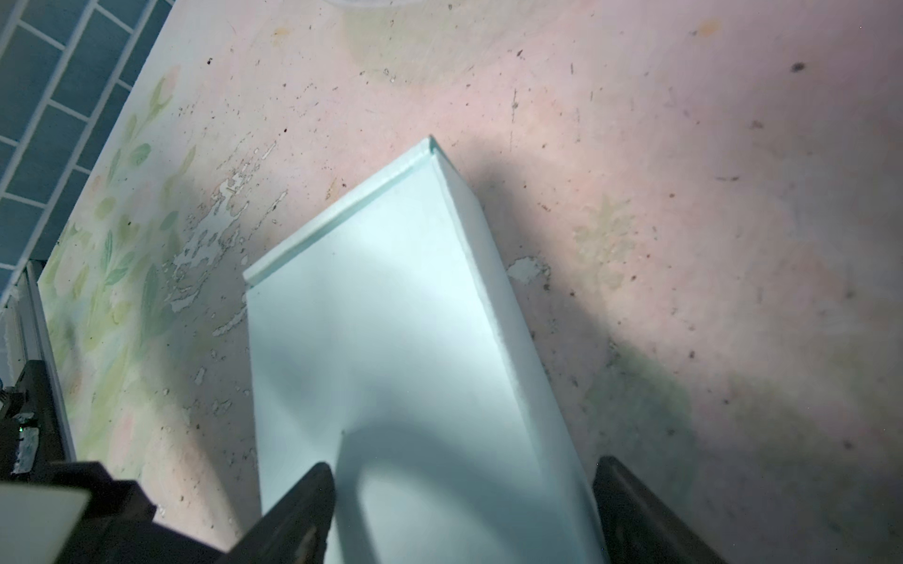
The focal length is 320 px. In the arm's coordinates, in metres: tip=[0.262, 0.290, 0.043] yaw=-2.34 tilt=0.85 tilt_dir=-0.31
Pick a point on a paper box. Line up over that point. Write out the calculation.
Paper box: at (381, 342)
Going straight down, the gripper lands at: (455, 477)
Offset right in the picture ≈ -0.019 m
Offset up in the picture ≈ 0.036 m
Picture right, in the arm's axes = (cos(yaw), sin(yaw)) = (cos(-2.34), sin(-2.34)) = (-0.696, -0.718)
Picture up, in the arm's axes = (-sin(yaw), cos(yaw)) = (0.718, -0.696)
Move = offset right × picture right + offset up × picture up = -0.019 × (-0.696, -0.718) + 0.036 × (0.718, -0.696) = (0.039, -0.011) m
Target = tip + move = (0.262, 0.290) + (0.039, -0.011) = (0.301, 0.279) m
Distance to move = √(0.039² + (-0.011)²) = 0.041 m
Already lined up (within 0.02 m)? 0.041 ≥ 0.02, so no
